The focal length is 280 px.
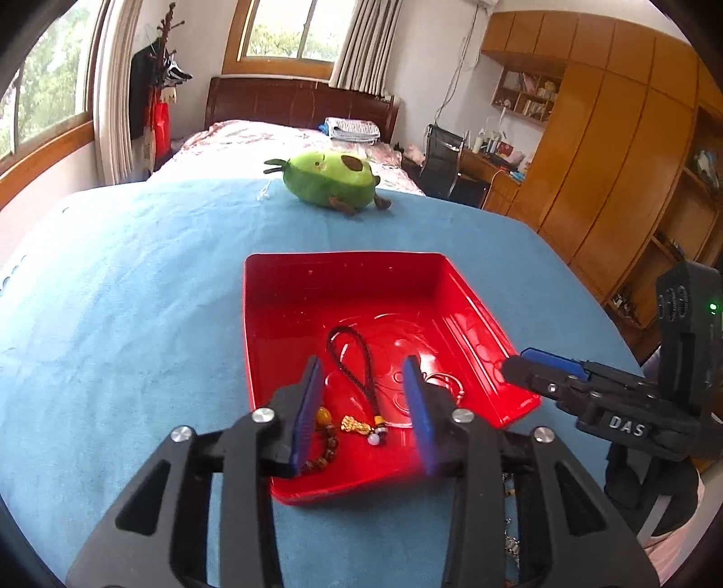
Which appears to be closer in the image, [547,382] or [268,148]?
[547,382]

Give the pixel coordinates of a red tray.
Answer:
[252, 343]

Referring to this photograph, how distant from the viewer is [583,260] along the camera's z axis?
1.369 metres

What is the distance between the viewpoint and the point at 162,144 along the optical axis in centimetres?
142.9

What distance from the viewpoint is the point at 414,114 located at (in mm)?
2378

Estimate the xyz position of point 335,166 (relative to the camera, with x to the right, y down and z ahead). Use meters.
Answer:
(-0.052, -0.241, 0.469)

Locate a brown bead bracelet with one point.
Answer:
(323, 445)

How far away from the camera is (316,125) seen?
2206mm

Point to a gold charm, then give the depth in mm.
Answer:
[357, 357], 293 mm

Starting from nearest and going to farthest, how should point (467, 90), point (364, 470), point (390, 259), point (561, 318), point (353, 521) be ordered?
point (353, 521) → point (364, 470) → point (390, 259) → point (561, 318) → point (467, 90)

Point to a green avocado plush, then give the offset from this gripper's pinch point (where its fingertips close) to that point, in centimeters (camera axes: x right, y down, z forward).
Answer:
(330,180), offset (-6.0, -24.6, 33.8)

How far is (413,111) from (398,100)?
0.203m

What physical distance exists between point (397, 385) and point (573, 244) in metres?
1.836

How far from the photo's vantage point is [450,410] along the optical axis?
0.256 feet

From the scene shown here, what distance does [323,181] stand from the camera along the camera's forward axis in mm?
468

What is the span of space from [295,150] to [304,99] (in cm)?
79.1

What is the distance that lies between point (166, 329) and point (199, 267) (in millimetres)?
108

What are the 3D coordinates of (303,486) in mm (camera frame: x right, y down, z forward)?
(-48, 151, 183)

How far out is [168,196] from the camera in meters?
0.446

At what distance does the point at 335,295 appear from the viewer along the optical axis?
339 millimetres

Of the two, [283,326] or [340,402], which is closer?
[340,402]
